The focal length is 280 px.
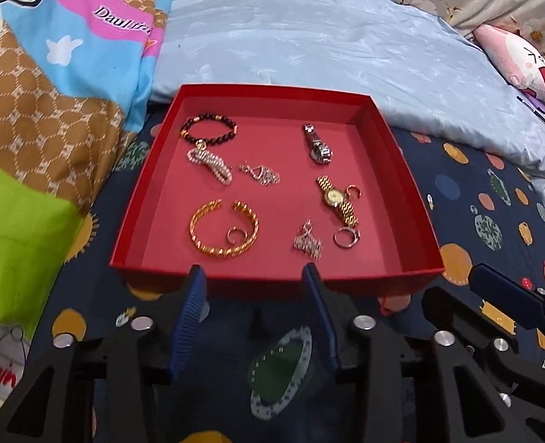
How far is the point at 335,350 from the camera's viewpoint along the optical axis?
74 millimetres

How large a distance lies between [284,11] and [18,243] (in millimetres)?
739

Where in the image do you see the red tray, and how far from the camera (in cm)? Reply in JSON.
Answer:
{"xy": [275, 282], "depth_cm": 17.3}

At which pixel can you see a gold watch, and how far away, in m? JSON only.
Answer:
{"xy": [336, 201], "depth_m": 0.264}

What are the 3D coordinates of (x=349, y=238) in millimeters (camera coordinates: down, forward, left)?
(17, 249, -71)

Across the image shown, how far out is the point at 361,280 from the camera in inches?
6.99

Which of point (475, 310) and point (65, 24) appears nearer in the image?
point (475, 310)

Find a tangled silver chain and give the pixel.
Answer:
(307,243)

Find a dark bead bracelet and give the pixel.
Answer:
[208,129]

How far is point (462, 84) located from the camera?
1.506ft

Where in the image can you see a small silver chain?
(259, 174)

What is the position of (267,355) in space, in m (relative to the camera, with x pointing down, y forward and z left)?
(0.098, 0.186, 0.002)

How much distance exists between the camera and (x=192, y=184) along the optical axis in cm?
26.9

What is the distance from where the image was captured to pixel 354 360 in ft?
0.230

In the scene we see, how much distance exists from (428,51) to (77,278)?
0.875 m

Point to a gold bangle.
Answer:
(223, 230)

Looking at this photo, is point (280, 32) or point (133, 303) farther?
point (280, 32)

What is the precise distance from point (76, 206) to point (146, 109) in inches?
7.40

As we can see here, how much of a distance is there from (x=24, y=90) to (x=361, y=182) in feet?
1.276

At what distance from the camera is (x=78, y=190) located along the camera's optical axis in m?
0.229

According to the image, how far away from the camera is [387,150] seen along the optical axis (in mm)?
277

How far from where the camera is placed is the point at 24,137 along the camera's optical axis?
0.591 feet

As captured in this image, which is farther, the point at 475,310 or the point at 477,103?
the point at 477,103
